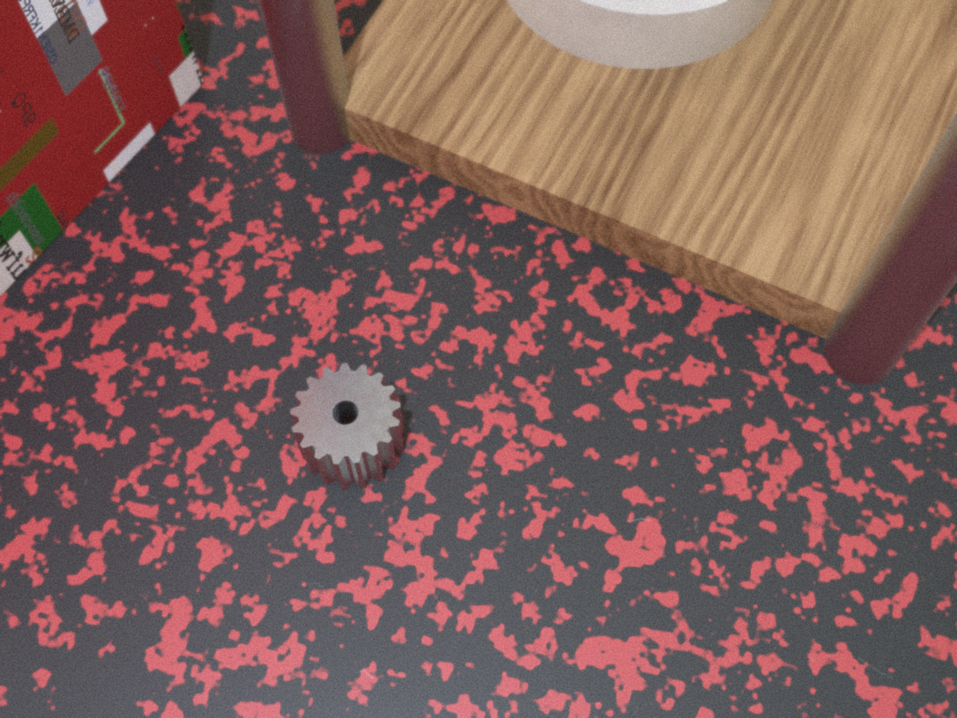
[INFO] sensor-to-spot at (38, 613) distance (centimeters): 30
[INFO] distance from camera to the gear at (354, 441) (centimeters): 30
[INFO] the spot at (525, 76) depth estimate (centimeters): 36
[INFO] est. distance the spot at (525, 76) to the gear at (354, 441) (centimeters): 13
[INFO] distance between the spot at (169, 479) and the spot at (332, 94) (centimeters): 12
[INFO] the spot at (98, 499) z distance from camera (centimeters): 32
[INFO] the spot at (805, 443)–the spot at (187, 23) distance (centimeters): 24
